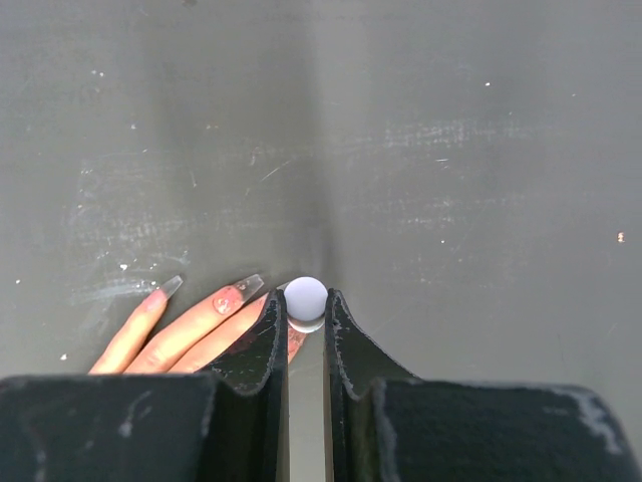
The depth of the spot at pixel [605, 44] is 15 centimeters.
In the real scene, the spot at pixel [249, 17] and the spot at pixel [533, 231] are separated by 14 centimeters, point to point.
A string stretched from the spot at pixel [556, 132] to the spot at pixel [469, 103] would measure 4 centimeters.
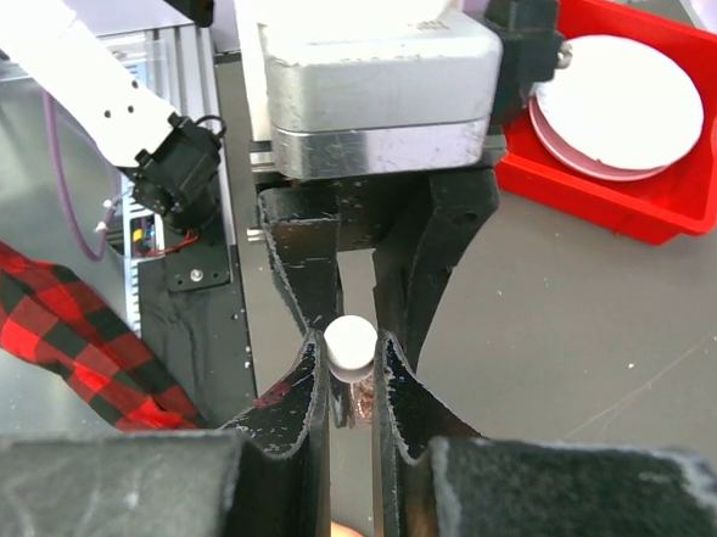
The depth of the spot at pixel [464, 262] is 56 centimeters.
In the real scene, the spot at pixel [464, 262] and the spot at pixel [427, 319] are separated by 38 centimeters, point to point.
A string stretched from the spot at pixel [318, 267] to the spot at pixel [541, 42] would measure 9 centimeters.
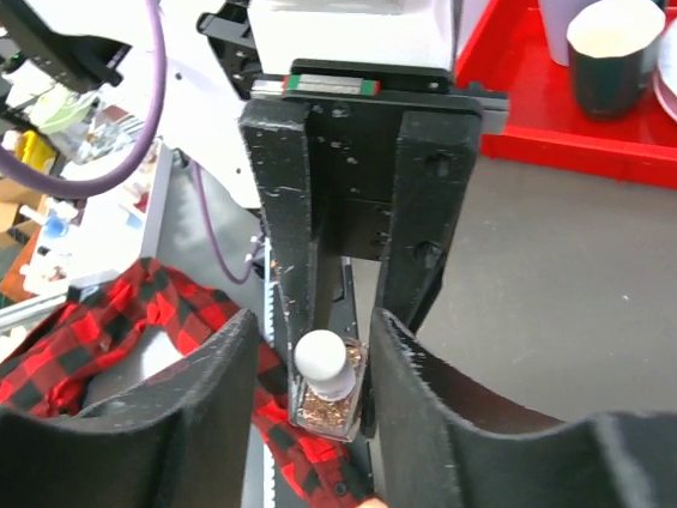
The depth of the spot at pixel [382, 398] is 11 centimeters.
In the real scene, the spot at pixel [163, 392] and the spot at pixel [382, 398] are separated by 5 centimeters, point to point.
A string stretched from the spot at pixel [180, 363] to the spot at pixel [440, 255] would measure 9 centimeters.
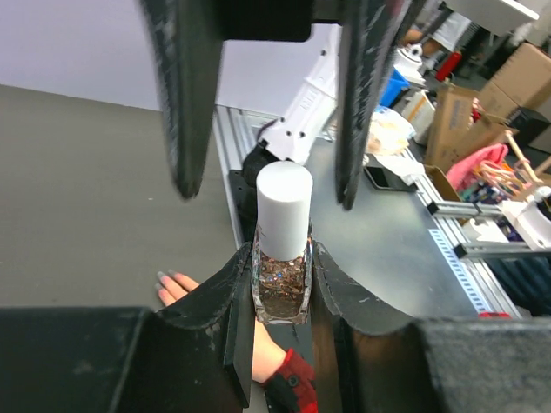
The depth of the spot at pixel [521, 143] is 373 centimeters.
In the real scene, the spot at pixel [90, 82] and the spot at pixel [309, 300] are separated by 69 centimeters, point to point.
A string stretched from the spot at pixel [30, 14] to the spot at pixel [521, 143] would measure 451 centimeters.
